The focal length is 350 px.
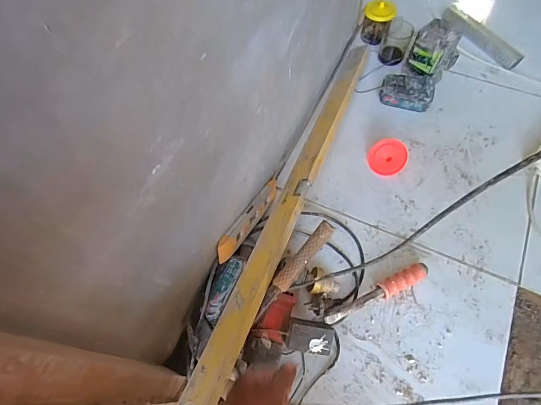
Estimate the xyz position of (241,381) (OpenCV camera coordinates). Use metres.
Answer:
(-0.033, 0.205, 0.405)

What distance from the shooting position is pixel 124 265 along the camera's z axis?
34.8 centimetres

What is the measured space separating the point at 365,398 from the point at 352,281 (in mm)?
190

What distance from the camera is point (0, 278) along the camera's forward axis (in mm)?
219

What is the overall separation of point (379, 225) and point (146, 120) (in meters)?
0.55

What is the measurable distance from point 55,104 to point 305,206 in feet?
1.89

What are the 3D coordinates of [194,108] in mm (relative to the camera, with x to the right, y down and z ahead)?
(-78, -96, 358)

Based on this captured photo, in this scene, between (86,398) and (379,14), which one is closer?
(86,398)

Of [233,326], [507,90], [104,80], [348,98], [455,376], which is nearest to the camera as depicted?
[104,80]

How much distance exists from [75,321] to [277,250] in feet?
1.12

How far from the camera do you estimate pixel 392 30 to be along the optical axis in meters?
0.93

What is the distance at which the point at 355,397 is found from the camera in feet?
1.89

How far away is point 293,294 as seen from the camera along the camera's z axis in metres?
0.59

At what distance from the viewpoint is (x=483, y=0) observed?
1130mm

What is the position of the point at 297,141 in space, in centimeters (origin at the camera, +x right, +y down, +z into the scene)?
(6.2, -14.1, 82.1)

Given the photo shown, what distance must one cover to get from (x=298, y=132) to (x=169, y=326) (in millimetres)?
498

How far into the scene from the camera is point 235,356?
50.7cm

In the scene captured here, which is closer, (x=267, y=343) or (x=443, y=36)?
(x=267, y=343)

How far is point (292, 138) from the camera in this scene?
2.563 feet

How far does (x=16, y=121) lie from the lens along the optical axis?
18.6cm

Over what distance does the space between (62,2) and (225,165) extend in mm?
312

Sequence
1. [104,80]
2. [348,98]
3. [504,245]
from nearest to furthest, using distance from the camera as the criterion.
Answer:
[104,80]
[504,245]
[348,98]

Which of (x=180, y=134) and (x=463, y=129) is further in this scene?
(x=463, y=129)
